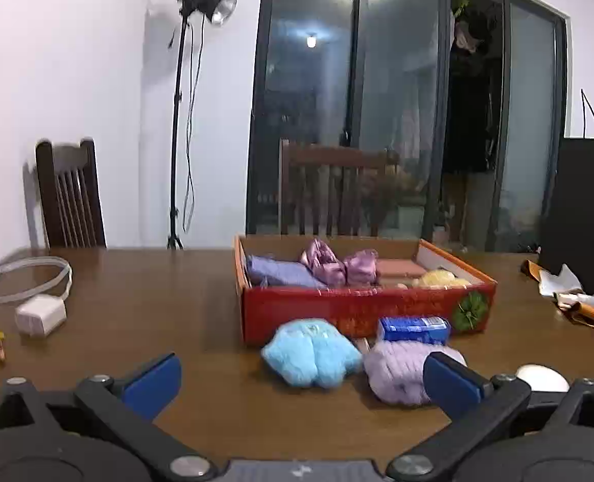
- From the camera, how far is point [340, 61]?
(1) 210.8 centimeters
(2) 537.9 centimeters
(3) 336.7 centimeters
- 1
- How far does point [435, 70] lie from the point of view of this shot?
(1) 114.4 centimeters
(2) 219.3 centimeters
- 2
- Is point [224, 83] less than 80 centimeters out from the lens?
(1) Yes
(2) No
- 2
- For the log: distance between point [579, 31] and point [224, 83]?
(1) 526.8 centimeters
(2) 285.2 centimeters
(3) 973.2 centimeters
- 2
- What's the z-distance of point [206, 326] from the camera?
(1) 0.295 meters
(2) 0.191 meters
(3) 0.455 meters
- 3
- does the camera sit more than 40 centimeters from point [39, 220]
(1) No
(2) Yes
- 2
